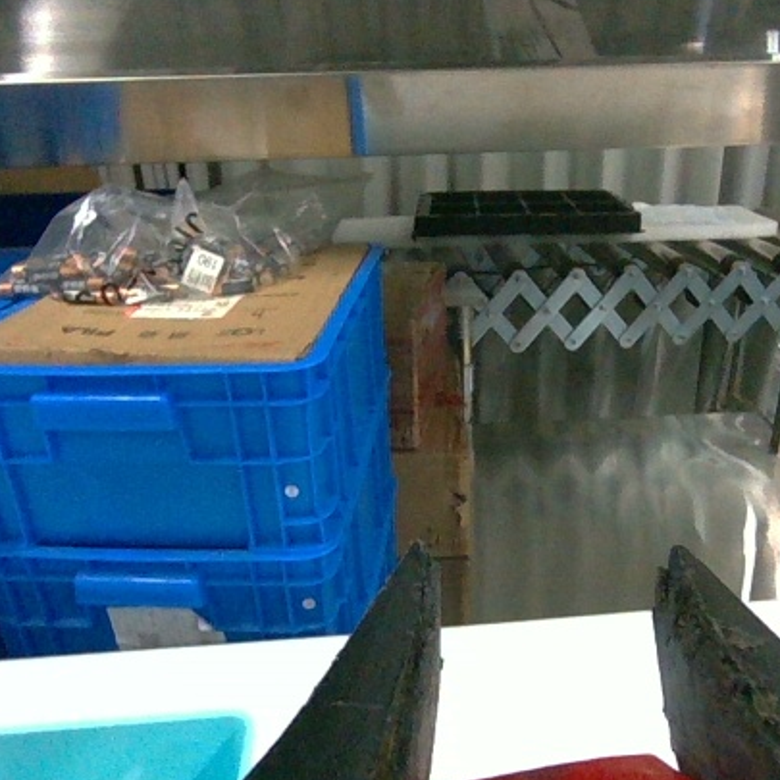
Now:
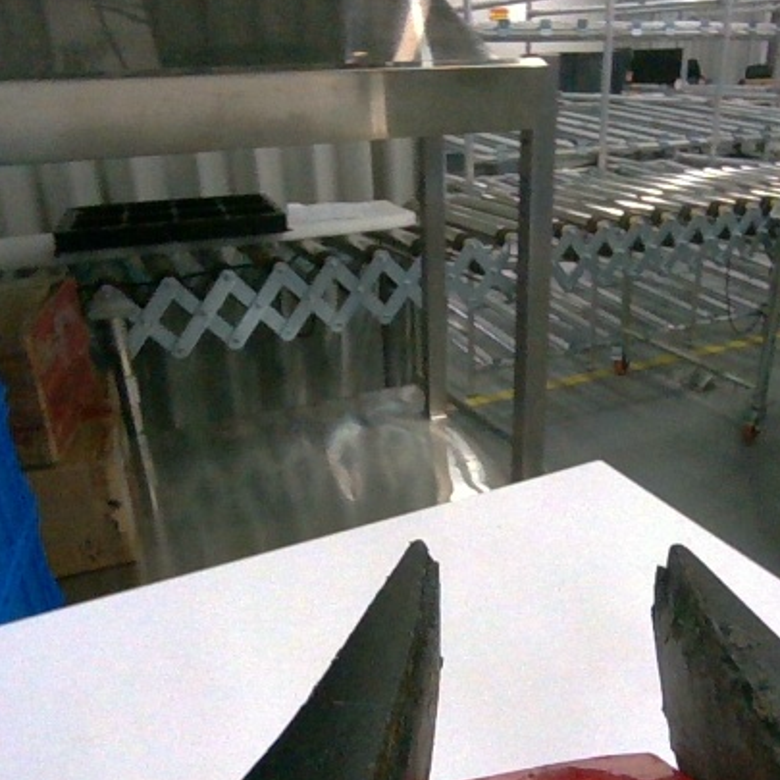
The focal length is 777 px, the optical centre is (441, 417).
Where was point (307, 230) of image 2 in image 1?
[658, 232]
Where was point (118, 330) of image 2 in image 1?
[466, 318]
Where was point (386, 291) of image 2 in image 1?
[738, 307]
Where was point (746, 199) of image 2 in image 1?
out of view
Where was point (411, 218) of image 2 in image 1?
[771, 228]
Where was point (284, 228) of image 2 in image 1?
[636, 228]
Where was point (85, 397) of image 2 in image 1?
[438, 383]
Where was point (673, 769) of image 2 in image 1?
on the gripper
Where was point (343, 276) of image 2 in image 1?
[696, 286]
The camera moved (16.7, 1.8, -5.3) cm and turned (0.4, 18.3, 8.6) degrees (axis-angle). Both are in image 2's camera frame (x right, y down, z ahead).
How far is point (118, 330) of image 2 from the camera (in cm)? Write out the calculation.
Match in image 1: (466, 318)
Lens distortion: small
Without the rotation = (466, 318) rotated by (-0.4, -18.3, -8.6) degrees = (197, 336)
Shift in x = 197 − 118 = 79 px
Pixels from centre = 197 − 441 = -244 px
Depth = (focal length × move right − pixels from centre × move ahead) ÷ shift = (777 × 16.7 − (-244) × (-5.3)) ÷ 79 = (12975.9 − 1293.2) ÷ 79 = 11682.7 ÷ 79 = 147.9 cm
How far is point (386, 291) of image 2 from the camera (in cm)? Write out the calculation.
Match in image 1: (738, 307)
Lens distortion: small
Without the rotation = (738, 307) rotated by (-0.4, -18.3, -8.6) degrees = (460, 297)
Shift in x = 460 − 386 = 74 px
Pixels from centre = 460 − 441 = 19 px
Depth = (focal length × move right − pixels from centre × move ahead) ÷ shift = (777 × 16.7 − 19 × (-5.3)) ÷ 74 = (12975.9 − (-100.7)) ÷ 74 = 13076.6 ÷ 74 = 176.7 cm
